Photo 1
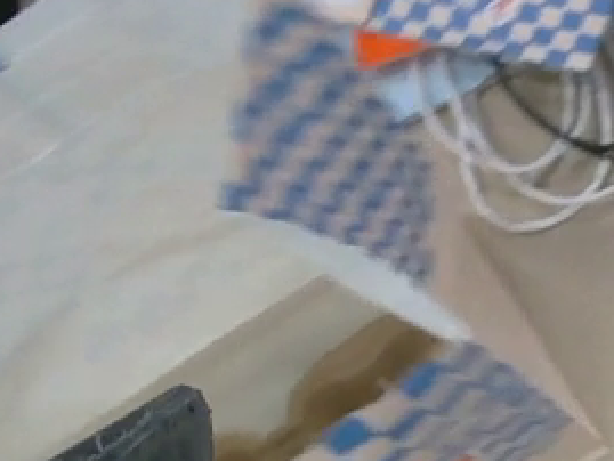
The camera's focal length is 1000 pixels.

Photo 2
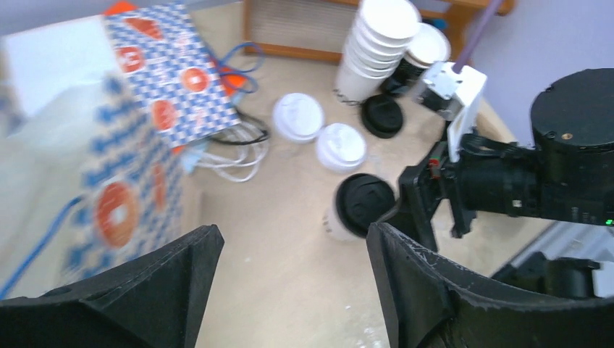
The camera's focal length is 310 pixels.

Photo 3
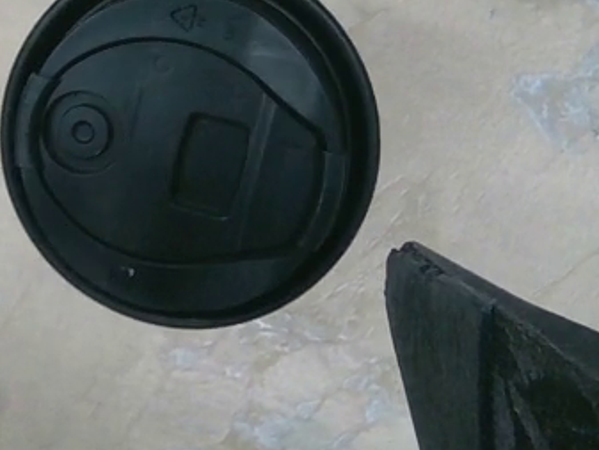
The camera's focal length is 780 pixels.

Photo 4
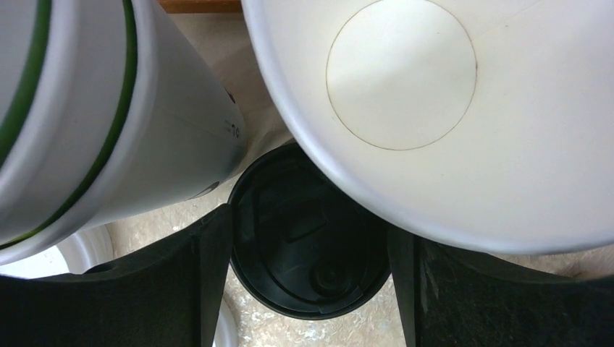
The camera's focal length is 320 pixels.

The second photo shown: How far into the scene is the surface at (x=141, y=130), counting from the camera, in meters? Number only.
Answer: 0.255
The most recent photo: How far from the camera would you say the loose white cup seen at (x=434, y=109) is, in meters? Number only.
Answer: 0.129
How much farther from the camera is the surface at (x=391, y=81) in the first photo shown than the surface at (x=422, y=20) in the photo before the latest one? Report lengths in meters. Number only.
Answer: 0.280
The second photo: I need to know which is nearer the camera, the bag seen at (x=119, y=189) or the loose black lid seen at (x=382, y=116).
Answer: bag
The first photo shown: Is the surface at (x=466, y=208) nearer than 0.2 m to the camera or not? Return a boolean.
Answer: False
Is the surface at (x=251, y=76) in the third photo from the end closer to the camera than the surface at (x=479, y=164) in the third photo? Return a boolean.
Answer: False
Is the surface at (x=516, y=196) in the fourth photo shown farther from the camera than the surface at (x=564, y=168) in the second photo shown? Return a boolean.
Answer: False
